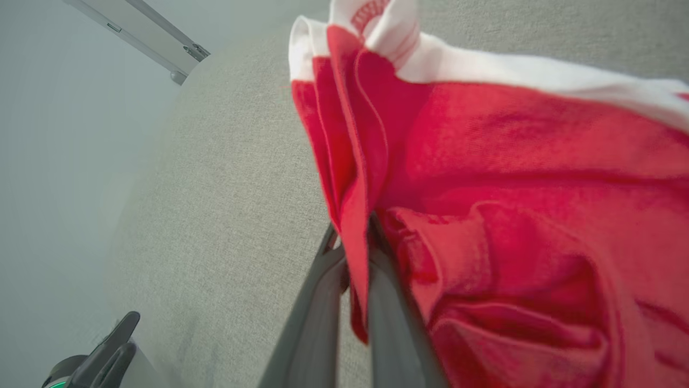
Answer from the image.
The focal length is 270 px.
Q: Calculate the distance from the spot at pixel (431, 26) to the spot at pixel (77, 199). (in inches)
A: 32.5 in.
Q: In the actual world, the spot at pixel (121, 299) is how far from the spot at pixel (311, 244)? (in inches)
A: 13.3 in.
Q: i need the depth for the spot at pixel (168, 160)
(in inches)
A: 15.6 in.
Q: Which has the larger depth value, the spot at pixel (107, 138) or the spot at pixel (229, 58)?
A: The spot at pixel (107, 138).
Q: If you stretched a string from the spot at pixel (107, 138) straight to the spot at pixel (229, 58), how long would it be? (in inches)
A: 26.7 in.
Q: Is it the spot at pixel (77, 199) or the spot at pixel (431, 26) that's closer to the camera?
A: The spot at pixel (431, 26).
